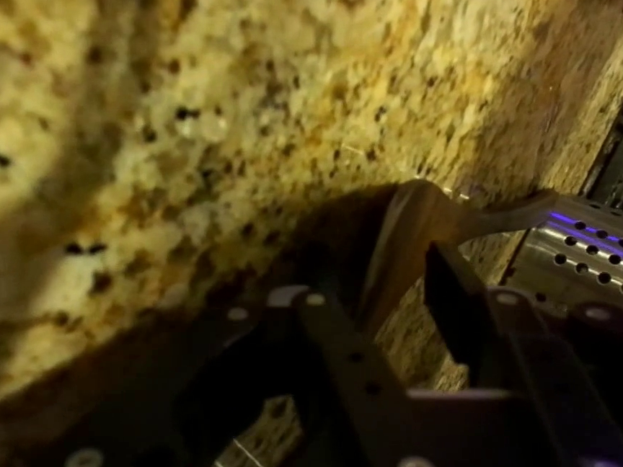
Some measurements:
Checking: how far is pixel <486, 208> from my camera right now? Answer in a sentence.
That's 28.8 cm.
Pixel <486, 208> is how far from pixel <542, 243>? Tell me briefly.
Just about 13.2 cm.
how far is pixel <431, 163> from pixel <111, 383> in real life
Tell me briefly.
About 14.5 cm, straight-line.
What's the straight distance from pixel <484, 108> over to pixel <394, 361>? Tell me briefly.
Approximately 13.5 cm.
